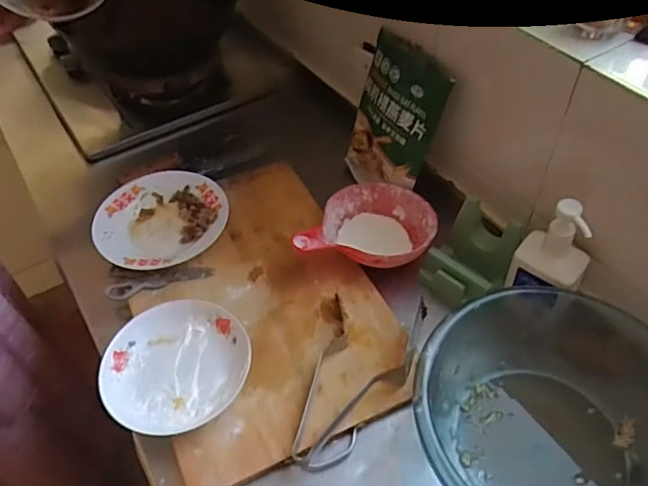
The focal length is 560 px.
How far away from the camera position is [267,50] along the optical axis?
147.9 cm

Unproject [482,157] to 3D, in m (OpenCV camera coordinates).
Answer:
(0.240, -0.130, 0.859)

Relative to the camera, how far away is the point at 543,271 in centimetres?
71.3

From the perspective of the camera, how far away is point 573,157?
0.76 metres

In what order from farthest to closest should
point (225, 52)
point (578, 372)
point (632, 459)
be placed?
point (225, 52) → point (578, 372) → point (632, 459)

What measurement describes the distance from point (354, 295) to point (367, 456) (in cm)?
23.4

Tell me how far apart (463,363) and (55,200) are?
0.75 m

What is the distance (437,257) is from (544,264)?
16.2 centimetres

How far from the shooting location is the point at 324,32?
1.03 meters

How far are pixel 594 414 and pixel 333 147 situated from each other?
0.63m

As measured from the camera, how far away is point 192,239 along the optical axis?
2.883 feet

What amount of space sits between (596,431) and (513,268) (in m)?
0.22

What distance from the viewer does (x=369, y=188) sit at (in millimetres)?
927

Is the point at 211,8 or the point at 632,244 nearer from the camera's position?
the point at 632,244

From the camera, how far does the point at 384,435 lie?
27.49 inches

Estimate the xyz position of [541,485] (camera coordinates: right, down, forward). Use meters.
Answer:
(0.254, 0.283, 0.659)

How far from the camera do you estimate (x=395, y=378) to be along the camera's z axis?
2.353ft

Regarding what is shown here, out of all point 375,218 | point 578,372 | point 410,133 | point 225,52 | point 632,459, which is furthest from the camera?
point 225,52

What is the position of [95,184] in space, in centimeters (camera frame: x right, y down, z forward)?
(-41.9, -10.8, 103.6)

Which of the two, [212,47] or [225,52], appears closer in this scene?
[212,47]

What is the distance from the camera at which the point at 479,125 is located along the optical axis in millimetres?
847

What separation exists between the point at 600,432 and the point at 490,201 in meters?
0.35

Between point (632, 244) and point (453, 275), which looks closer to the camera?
point (632, 244)
